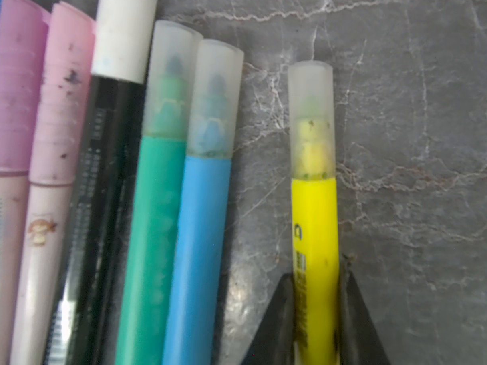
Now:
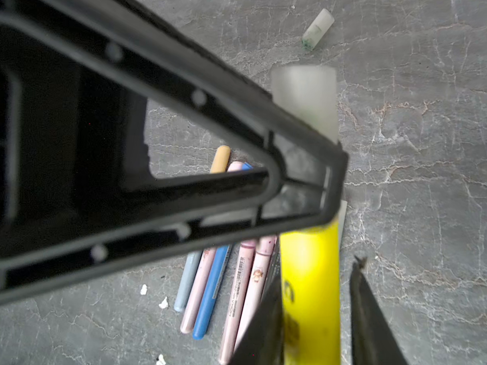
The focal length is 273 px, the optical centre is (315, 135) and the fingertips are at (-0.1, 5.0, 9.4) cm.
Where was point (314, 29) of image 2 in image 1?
out of view
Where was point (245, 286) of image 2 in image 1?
[13, 259]
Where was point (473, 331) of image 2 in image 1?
[473, 252]
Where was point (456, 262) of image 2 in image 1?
[451, 145]
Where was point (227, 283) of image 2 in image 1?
out of view
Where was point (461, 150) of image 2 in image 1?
out of view
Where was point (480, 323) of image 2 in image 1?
[485, 237]
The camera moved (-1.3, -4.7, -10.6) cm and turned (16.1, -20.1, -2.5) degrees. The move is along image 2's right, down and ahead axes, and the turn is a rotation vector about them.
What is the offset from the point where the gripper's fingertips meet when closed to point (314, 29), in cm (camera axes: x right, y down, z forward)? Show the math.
Match in image 1: out of view, so can't triangulate
Depth by eye ≈ 25.6 cm
Right of the camera ≈ -0.2 cm
Down from the camera ≈ -9.3 cm
From the fingertips = (right, down, depth) - fingertips = (-0.2, -9.3, 25.6) - (-0.1, 5.0, 9.4) = (-0.1, -14.3, 16.2) cm
Between the fingers? no
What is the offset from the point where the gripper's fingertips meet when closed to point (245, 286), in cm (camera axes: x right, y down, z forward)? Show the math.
Match in image 1: (13, 259)
Lens distortion: small
With the camera's turn undone = (13, 259) rotated by (-16.1, 20.1, 2.5) degrees = (140, 305)
Parallax in x = 140 - 245 = -105 px
Pixels from centre = 140 - 315 = -175 px
Depth = (focal length · move right - pixels from centre · move ahead) / parallax = (273 · (-1.3) - (-175) · (-10.6)) / (-105) = (-354.9 - 1855) / (-105) = -2209.9 / (-105) = 21.0 cm
Right of the camera ≈ -5.5 cm
Down from the camera ≈ 10.9 cm
From the fingertips = (right, down, depth) - fingertips = (-5.5, 10.9, 21.0) - (-0.1, 5.0, 9.4) = (-5.4, 5.9, 11.6) cm
Between the fingers? no
